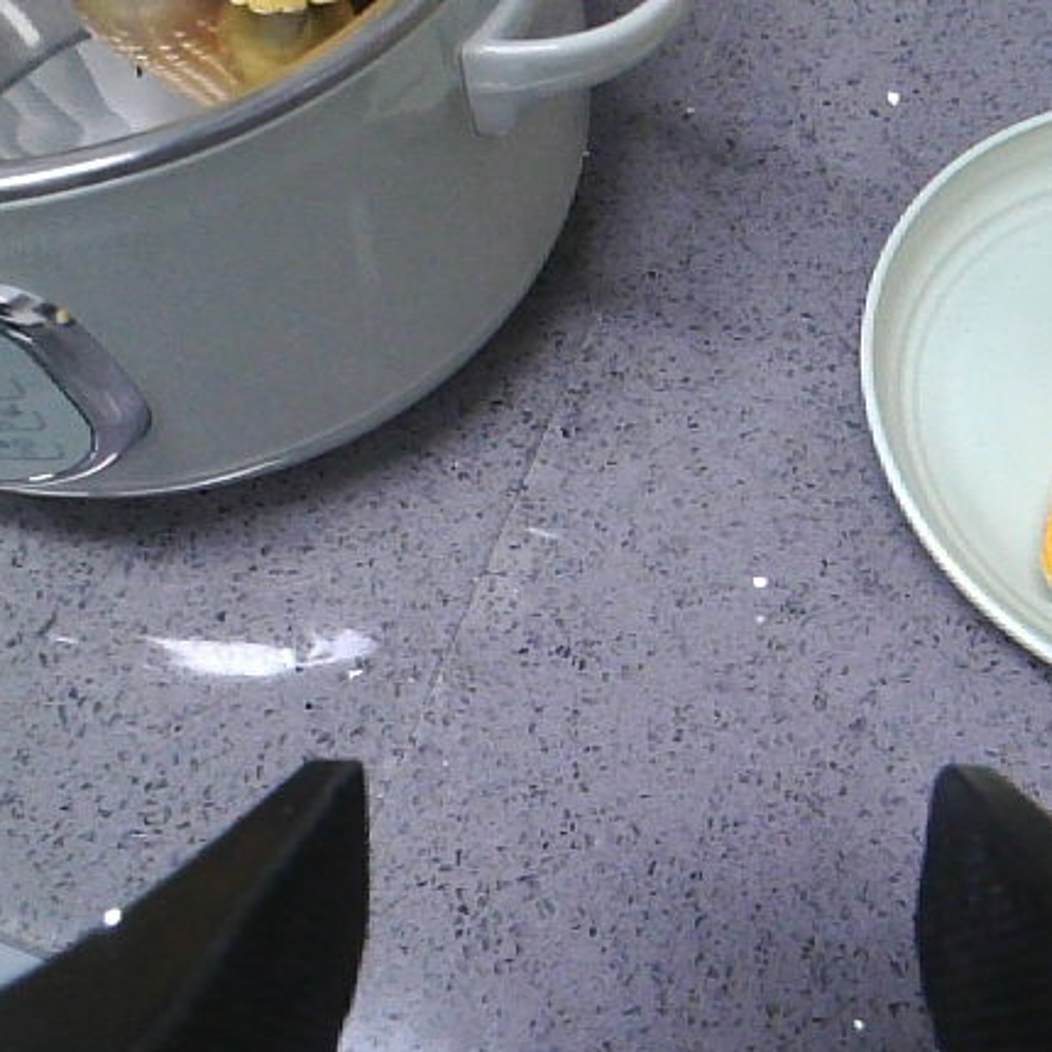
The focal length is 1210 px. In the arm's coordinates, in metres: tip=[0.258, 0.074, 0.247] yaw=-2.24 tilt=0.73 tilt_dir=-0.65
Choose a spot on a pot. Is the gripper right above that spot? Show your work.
Pot: at (143, 292)
Spot straight below the gripper: (643, 948)
Error right in the picture ≈ -0.101 m
Error up in the picture ≈ 0.116 m
Picture right, in the arm's axes = (cos(yaw), sin(yaw)) = (cos(-2.24), sin(-2.24)) = (-0.620, -0.784)
Picture up, in the arm's axes = (-sin(yaw), cos(yaw)) = (0.784, -0.620)
Move = error right × picture right + error up × picture up = -0.101 × (-0.620, -0.784) + 0.116 × (0.784, -0.620) = (0.154, 0.007) m
New position = tip + move = (0.258, 0.074) + (0.154, 0.007) = (0.412, 0.081) m
Distance to move = √(0.154² + 0.007²) = 0.154 m
Lined up (within 0.02 m)? 0.154 ≥ 0.02, so no
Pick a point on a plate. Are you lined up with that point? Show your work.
Plate: at (1006, 275)
Spot straight below the gripper: (643, 948)
Error right in the picture ≈ 0.105 m
Error up in the picture ≈ 0.194 m
Picture right, in the arm's axes = (cos(yaw), sin(yaw)) = (cos(-2.24), sin(-2.24)) = (-0.620, -0.784)
Picture up, in the arm's axes = (-sin(yaw), cos(yaw)) = (0.784, -0.620)
Move = error right × picture right + error up × picture up = 0.105 × (-0.620, -0.784) + 0.194 × (0.784, -0.620) = (0.087, -0.203) m
New position = tip + move = (0.258, 0.074) + (0.087, -0.203) = (0.345, -0.129) m
Distance to move = √(0.087² + (-0.203)²) = 0.221 m
Lined up (within 0.02 m)? 0.221 ≥ 0.02, so no
